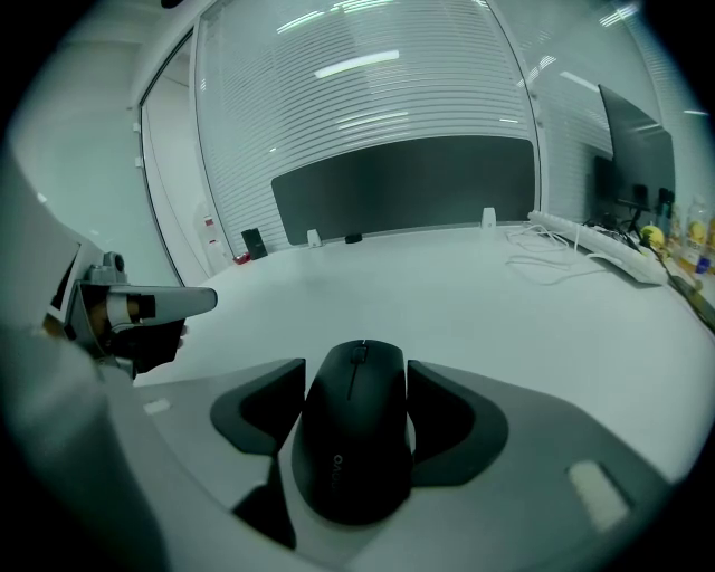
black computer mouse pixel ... x=351, y=437
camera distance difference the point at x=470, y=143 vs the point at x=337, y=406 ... 8.9 in
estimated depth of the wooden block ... no wooden block visible
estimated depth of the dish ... dish not visible
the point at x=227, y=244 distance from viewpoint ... 26.1 in
